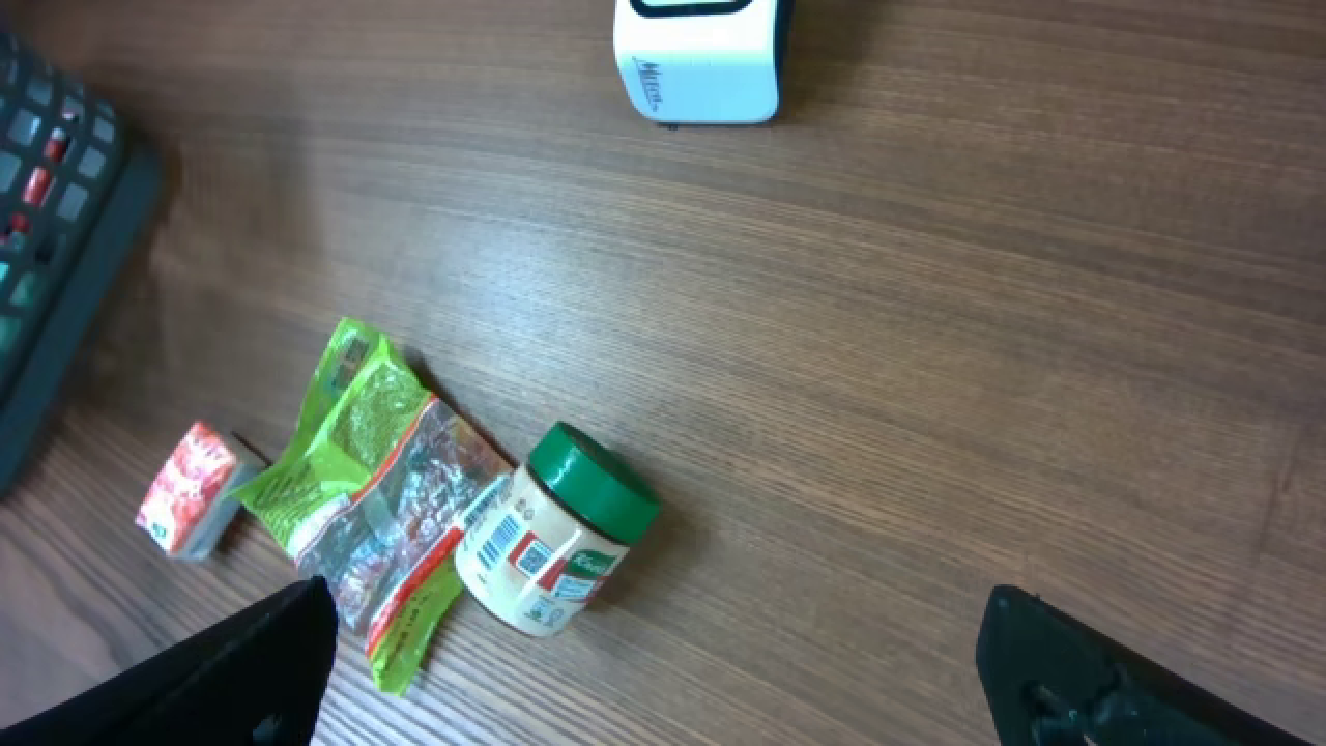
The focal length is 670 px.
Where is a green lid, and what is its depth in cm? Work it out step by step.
Location: (577, 467)
Edges: (542, 441), (647, 525)
Span in pixels = sqrt((647 - 542)^2 + (525 - 441)^2) = 134 px
Real span ≈ 6.2 cm
Distance = focal length * real span / span in pixels = 670 * 6.2 / 134 = 31.0 cm
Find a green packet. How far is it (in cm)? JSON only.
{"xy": [369, 488], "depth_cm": 38.5}
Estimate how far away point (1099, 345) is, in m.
0.307
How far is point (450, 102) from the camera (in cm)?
47.5
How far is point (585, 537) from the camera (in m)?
0.298
